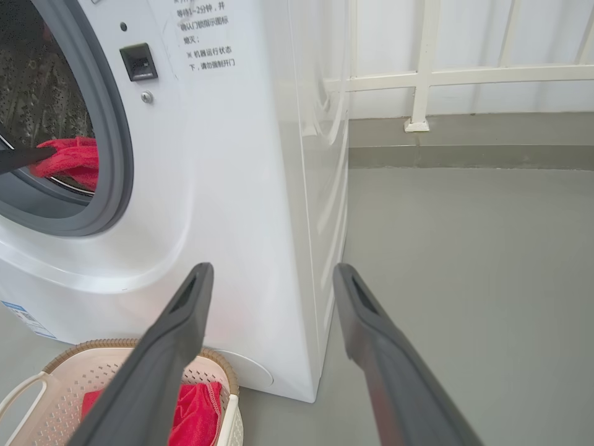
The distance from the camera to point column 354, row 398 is 44.2 cm.
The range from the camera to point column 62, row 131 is 47.0 cm.
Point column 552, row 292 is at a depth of 56.7 cm.
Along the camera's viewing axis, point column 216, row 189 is 21.2 cm out.
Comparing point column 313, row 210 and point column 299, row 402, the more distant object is point column 299, row 402.
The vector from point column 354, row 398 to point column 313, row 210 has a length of 31.5 cm.
